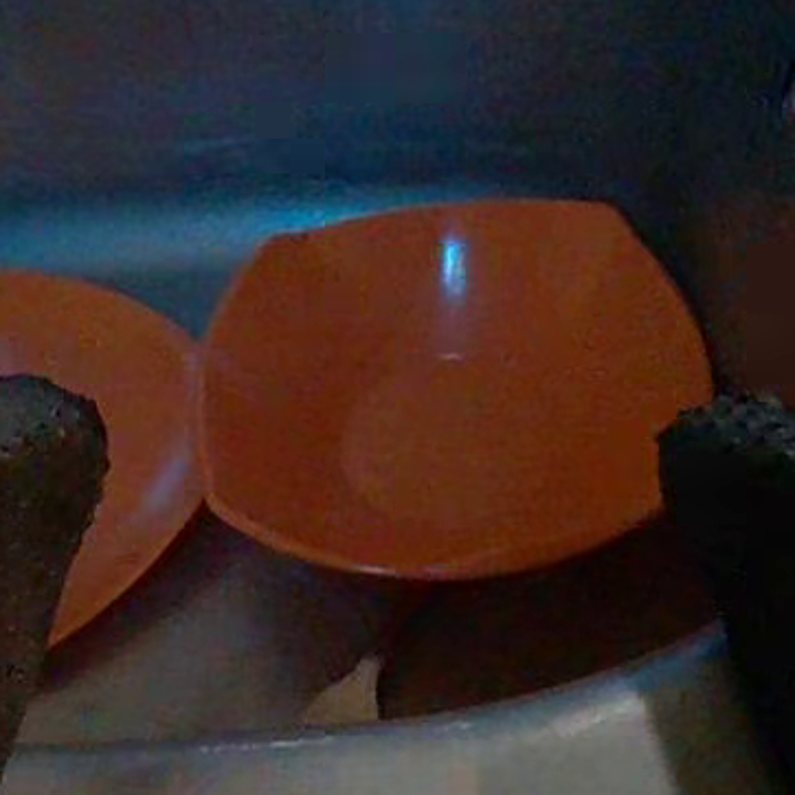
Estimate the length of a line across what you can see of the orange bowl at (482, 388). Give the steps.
Real size ≈ 17.9 cm
Edges: (201, 414), (709, 368)
Apparent size = sqrt((709 - 201)^2 + (414 - 368)^2) = 510 px
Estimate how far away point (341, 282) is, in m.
0.381
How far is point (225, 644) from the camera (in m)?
0.317
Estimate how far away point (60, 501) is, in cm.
8.7
